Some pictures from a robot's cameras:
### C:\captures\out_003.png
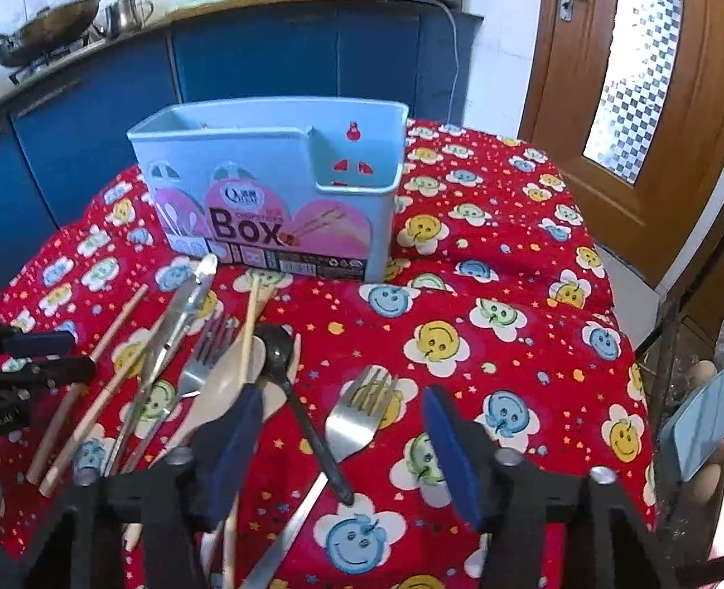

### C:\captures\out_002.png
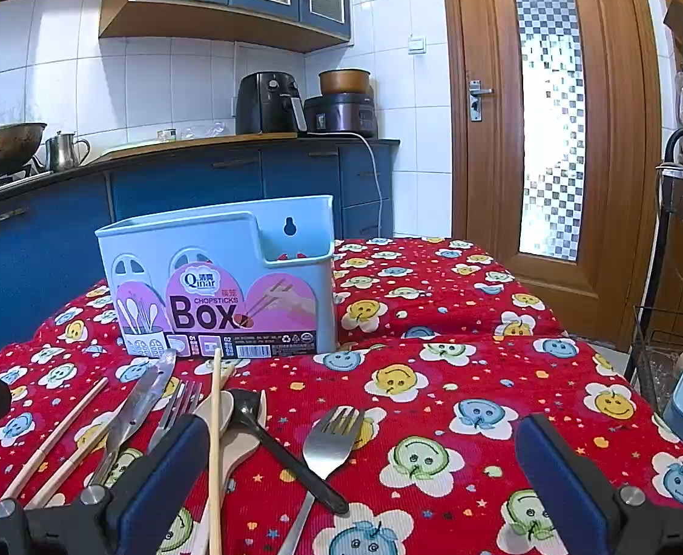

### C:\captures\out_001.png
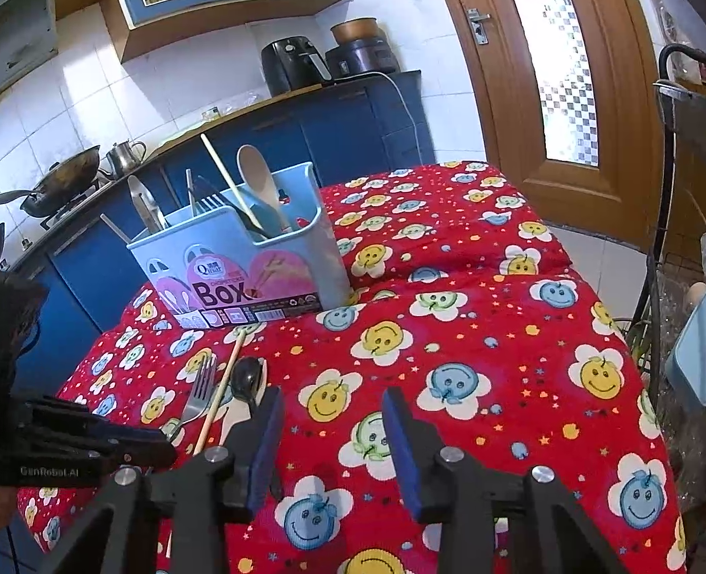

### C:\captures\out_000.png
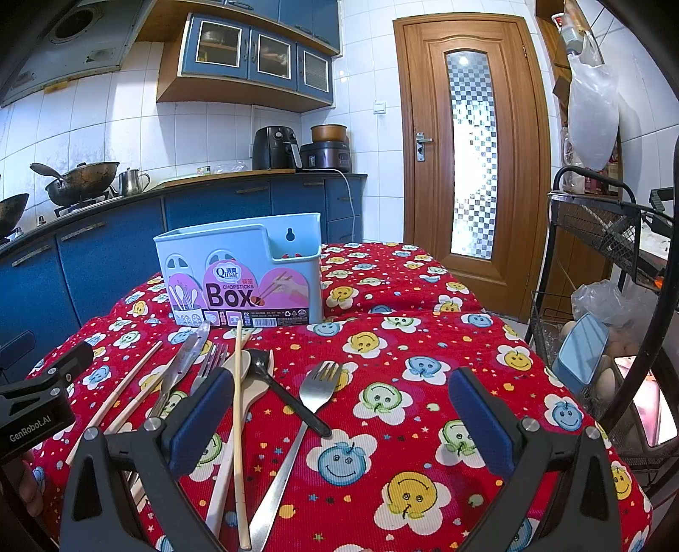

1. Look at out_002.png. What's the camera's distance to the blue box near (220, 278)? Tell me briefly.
The camera is 24.9 centimeters from the blue box near (220, 278).
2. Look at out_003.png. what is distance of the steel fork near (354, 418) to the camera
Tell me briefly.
Its depth is about 16.1 centimeters.
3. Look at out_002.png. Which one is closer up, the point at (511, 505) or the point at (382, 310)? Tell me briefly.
the point at (511, 505)
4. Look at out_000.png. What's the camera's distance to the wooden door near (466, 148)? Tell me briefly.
Maybe 115.0 centimeters.
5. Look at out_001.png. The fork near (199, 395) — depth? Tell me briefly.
The depth is 20.8 centimeters.
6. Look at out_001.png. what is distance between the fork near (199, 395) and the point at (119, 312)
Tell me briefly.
Just about 68.3 centimeters.
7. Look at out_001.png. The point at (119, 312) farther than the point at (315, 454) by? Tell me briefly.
About 52.3 centimeters.
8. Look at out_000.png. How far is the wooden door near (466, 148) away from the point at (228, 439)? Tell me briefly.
approx 155.9 centimeters
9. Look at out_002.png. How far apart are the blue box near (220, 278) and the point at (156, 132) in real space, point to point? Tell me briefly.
About 127.1 centimeters apart.
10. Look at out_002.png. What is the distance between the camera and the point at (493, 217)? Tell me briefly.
Around 143.7 centimeters.
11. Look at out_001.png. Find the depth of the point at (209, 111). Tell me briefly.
109.4 centimeters from the camera.
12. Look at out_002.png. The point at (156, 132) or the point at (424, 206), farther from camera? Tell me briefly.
The point at (424, 206) is farther.
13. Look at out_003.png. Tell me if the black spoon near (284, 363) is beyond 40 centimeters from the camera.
No.
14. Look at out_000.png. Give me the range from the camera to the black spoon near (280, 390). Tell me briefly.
It's 17.2 centimeters away.
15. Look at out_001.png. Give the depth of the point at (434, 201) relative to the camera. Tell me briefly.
Around 36.3 centimeters.
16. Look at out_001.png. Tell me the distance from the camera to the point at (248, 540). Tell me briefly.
Roughly 11.1 centimeters from the viewpoint.
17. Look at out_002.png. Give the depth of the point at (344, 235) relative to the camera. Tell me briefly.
143.5 centimeters, roughly.
